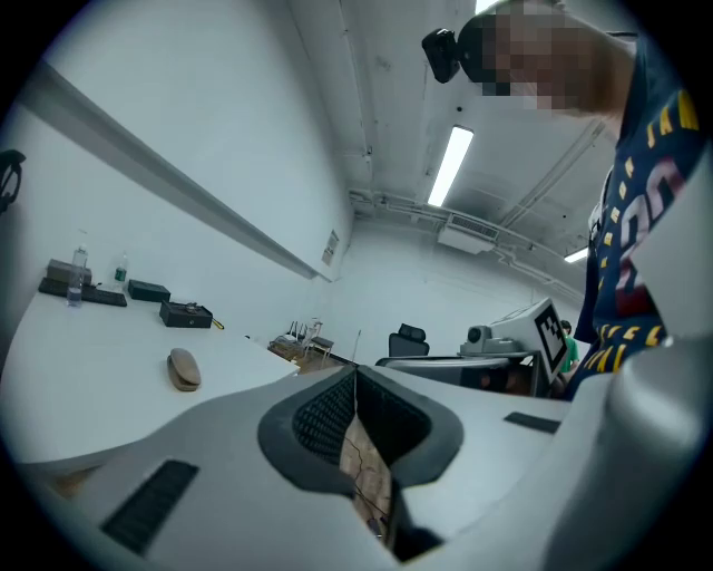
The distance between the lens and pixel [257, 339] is 70.9 inches.
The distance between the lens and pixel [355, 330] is 121.1 inches.
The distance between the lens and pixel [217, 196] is 32.1 inches.
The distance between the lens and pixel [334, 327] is 124.0 inches.
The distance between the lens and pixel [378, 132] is 64.6 inches.
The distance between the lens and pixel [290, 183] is 55.7 inches.
